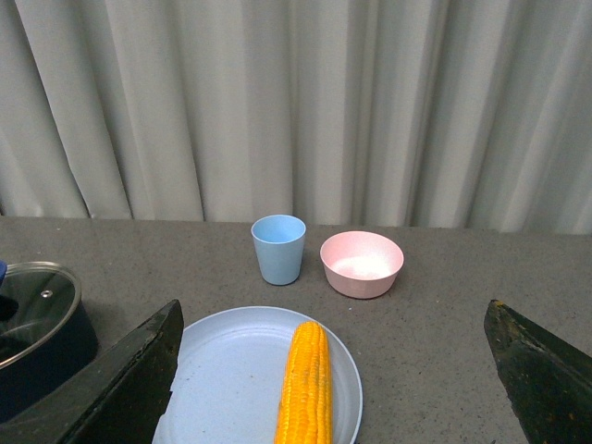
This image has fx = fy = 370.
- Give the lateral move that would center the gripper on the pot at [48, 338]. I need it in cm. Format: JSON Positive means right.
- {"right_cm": -25.1}
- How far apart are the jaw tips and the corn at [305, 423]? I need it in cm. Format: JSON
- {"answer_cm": 25.5}
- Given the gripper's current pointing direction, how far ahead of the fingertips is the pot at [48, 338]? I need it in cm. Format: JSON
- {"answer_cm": 17.7}
